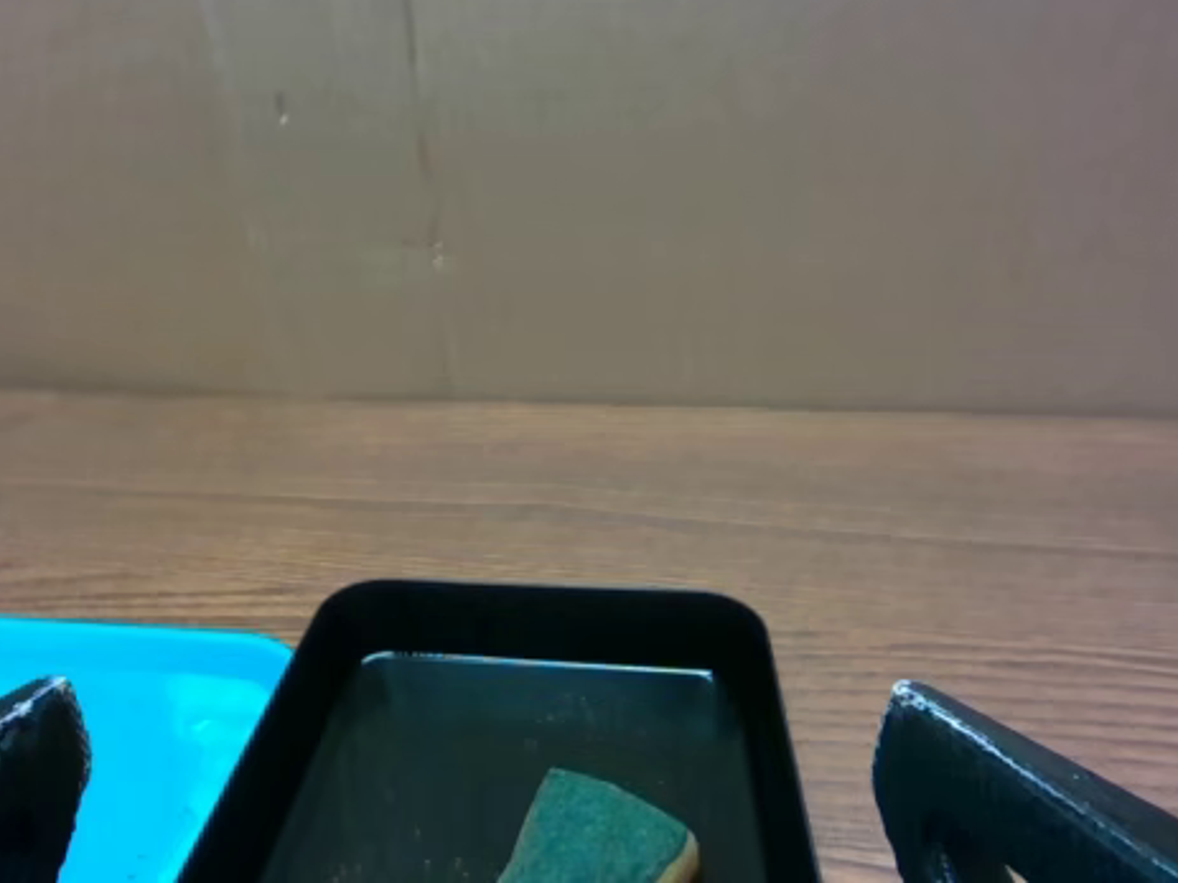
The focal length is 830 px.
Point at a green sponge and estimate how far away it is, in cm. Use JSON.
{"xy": [599, 835], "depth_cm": 25.9}
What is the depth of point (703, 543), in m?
0.457
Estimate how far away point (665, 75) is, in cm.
52.5
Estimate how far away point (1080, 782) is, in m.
0.067
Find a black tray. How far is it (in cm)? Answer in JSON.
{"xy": [459, 683], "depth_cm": 36.4}
